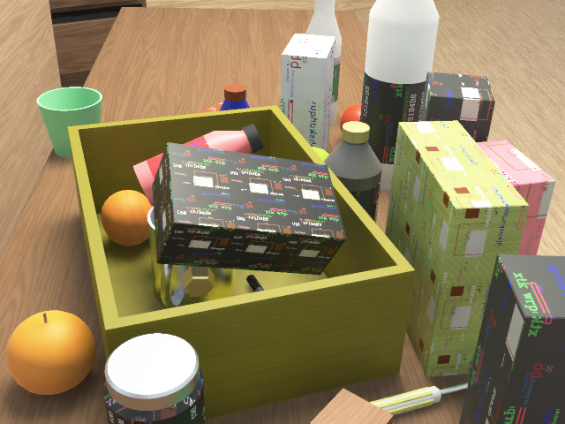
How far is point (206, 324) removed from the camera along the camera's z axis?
0.550 m

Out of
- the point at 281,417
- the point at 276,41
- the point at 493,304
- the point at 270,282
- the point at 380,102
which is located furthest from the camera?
the point at 276,41

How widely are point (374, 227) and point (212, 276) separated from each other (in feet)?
0.522

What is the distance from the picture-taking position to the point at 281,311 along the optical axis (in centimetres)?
56.9

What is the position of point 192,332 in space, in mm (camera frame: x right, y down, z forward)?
(-71, 95, 550)

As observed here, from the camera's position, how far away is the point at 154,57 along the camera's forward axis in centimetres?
140.8

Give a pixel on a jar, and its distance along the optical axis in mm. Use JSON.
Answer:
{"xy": [154, 382], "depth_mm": 465}

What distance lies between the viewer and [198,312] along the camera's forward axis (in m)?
0.541

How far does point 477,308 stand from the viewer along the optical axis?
2.021 feet

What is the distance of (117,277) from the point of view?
0.771 m

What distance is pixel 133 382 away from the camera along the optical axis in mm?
465

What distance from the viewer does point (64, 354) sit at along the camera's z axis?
0.592 metres

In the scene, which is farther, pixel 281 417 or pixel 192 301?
pixel 192 301

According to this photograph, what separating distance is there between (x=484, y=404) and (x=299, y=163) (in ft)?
0.913

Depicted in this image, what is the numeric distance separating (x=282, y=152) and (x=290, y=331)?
334 millimetres

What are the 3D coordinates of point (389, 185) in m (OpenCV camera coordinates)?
(0.149, -0.036, 0.961)

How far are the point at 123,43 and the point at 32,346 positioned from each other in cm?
101.4

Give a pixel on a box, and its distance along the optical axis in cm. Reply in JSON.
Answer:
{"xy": [308, 86], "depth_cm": 94.8}

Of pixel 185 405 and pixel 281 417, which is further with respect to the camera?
pixel 281 417
